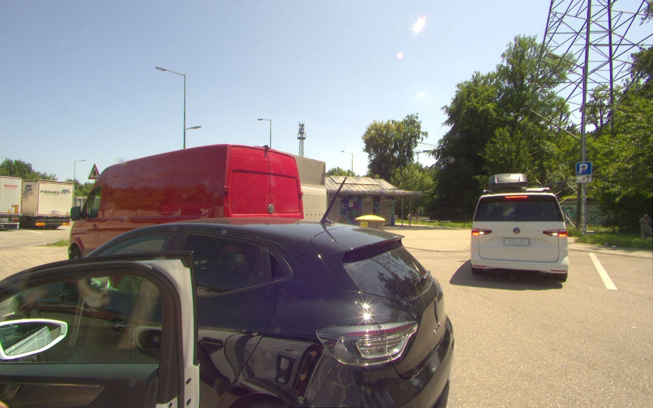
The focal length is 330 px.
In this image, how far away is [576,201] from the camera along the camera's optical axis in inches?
1416

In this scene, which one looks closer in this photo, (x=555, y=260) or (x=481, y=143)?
(x=555, y=260)

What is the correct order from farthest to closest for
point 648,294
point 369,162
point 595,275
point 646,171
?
point 369,162, point 646,171, point 595,275, point 648,294

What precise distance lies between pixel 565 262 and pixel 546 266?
1.09 feet

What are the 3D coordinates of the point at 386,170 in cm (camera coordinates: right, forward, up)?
(1162, 6517, 748)

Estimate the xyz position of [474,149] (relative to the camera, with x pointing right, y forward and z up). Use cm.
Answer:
(2141, 4855, 847)

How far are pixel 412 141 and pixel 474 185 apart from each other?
16.5 meters

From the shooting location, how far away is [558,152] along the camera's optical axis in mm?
55021

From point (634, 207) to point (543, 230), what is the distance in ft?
85.4

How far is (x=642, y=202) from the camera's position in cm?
2427

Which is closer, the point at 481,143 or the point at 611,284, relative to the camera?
the point at 611,284

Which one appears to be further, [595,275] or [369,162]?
[369,162]

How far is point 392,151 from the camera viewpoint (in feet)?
208

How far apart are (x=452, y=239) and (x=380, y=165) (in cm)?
4883

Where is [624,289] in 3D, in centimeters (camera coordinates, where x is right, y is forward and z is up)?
(578, 648, -147)

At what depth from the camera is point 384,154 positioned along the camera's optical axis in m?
64.8

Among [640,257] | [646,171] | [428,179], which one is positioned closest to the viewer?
[640,257]

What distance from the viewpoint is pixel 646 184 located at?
13.3m

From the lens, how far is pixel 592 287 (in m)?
6.61

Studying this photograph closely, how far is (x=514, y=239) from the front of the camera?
695cm

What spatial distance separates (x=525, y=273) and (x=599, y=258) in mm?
5175

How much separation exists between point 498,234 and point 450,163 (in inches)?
1955

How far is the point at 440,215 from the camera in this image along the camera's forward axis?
5806cm
